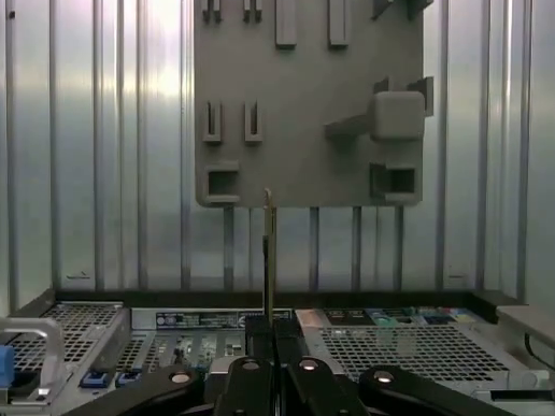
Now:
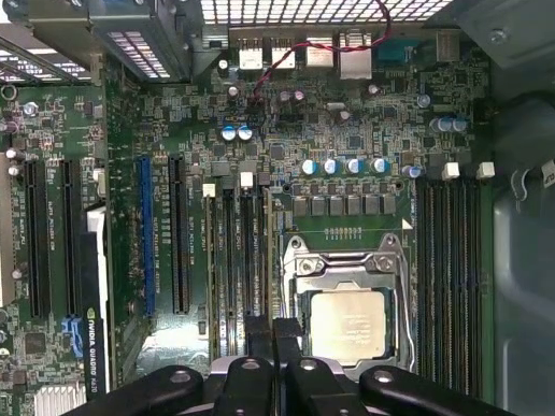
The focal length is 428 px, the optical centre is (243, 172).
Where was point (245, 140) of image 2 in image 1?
hidden
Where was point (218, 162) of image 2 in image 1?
hidden
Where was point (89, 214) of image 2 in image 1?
out of view
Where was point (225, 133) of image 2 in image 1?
hidden
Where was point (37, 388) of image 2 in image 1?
out of view
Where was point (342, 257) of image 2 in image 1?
out of view
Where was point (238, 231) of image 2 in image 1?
out of view
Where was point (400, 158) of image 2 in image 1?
hidden
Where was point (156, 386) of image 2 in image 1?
on the gripper
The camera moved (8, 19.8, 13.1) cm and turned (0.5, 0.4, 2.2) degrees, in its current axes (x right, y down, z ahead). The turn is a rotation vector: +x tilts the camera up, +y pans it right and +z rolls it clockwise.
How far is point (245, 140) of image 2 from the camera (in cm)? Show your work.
Same point in image 1: hidden, so can't triangulate
Depth by eye ~ 24.8 cm
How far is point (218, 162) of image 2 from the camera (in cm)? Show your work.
Same point in image 1: hidden, so can't triangulate
Depth by eye ~ 24.4 cm
